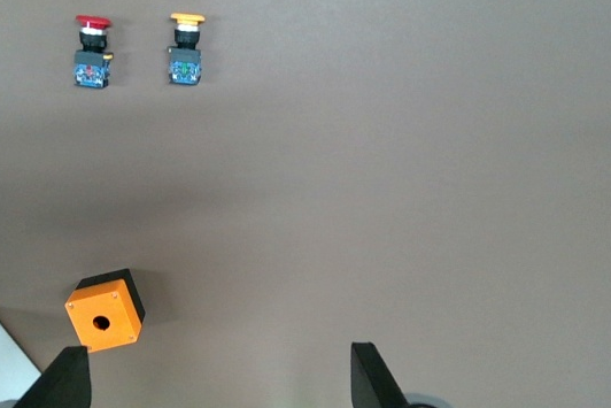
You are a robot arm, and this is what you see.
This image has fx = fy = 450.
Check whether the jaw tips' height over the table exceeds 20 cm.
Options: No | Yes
Yes

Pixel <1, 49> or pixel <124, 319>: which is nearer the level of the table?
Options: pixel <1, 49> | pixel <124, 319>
pixel <1, 49>

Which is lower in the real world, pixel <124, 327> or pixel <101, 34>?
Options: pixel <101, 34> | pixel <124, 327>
pixel <101, 34>

